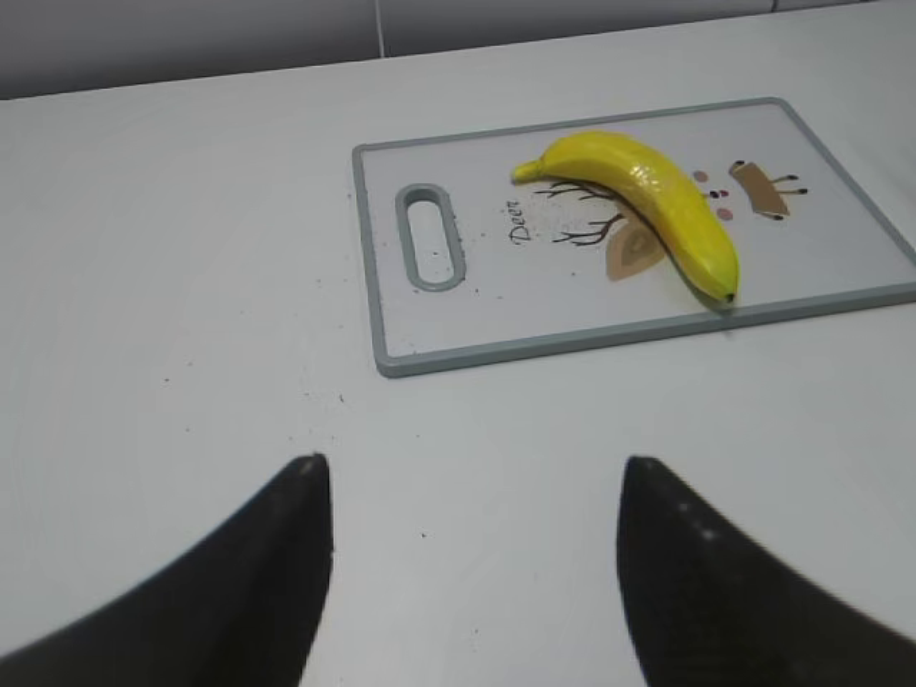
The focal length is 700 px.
Query: Up or down, and how much, to bring the fingers in line with the banana located at (606, 158) in the wrist camera picture (inches)?
Result: 0.3 in up
